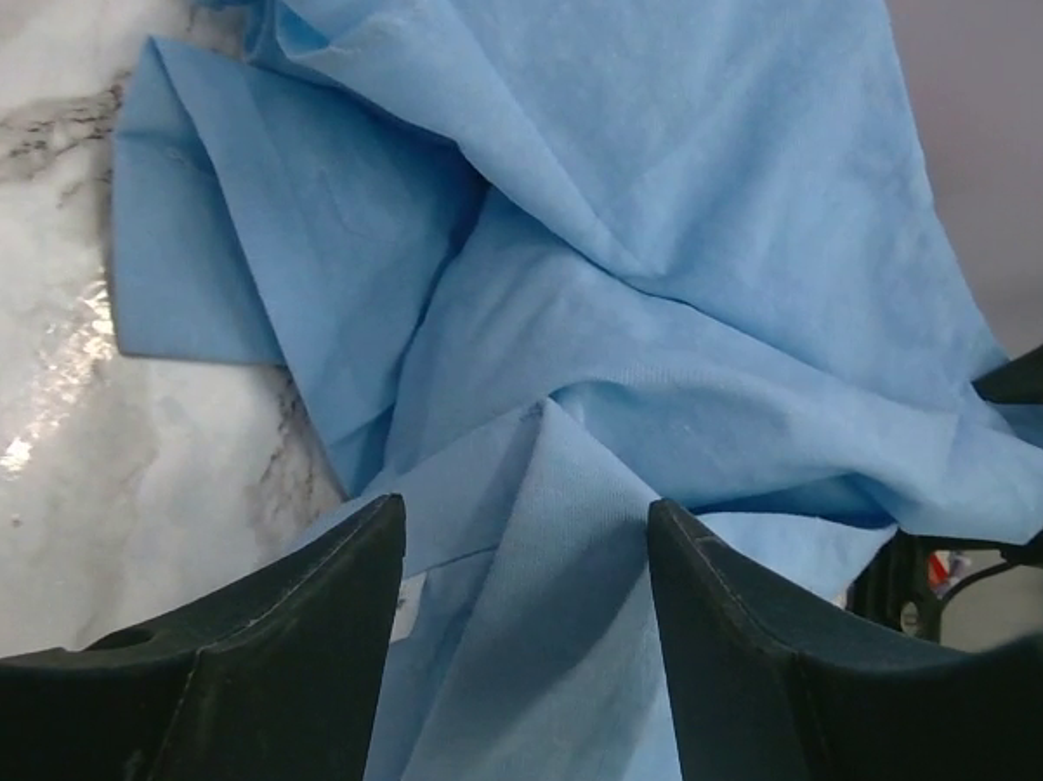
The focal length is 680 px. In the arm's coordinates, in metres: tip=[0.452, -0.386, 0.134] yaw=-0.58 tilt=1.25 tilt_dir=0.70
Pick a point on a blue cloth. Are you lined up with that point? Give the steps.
Blue cloth: pixel (577, 261)
Going straight down, the gripper lands at: (523, 510)
Error right in the picture ≈ 0.031 m
Error up in the picture ≈ 0.077 m
Picture right, in the arm's axes = (cos(yaw), sin(yaw)) = (cos(-0.58), sin(-0.58)) = (0.836, -0.548)
Picture up, in the arm's axes = (-sin(yaw), cos(yaw)) = (0.548, 0.836)
Move = error right × picture right + error up × picture up = 0.031 × (0.836, -0.548) + 0.077 × (0.548, 0.836) = (0.068, 0.047) m
New position = tip + move = (0.452, -0.386) + (0.068, 0.047) = (0.520, -0.339) m
Distance to move = √(0.068² + 0.047²) = 0.083 m
Lined up (within 0.02 m)? 0.083 ≥ 0.02, so no
